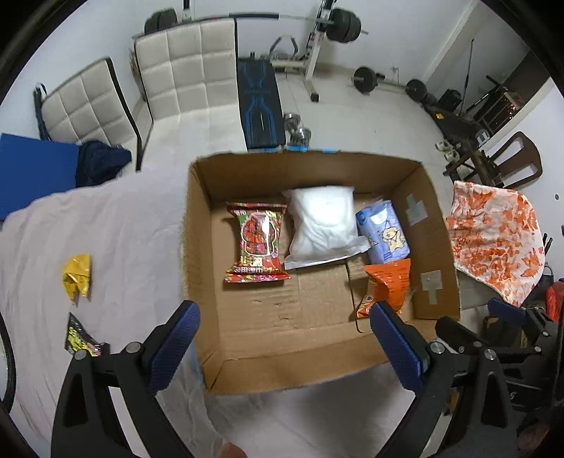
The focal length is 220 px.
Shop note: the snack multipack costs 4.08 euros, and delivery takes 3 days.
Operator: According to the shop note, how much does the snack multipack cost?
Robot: The snack multipack costs 4.08 euros.
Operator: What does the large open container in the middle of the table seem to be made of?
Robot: Brown cardboard
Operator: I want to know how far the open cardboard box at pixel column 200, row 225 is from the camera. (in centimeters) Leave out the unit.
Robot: 25.0
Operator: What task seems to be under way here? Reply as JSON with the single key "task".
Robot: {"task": "packing or unpacking items in a box"}
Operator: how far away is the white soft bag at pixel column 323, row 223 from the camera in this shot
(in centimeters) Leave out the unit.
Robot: 27.5
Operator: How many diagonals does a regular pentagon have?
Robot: Five diagonals
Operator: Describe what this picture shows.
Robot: Two black robotic grippers reach towards an open box holding a few packets and a white bag on a pale table, with chairs and weightlifting gear in the background.
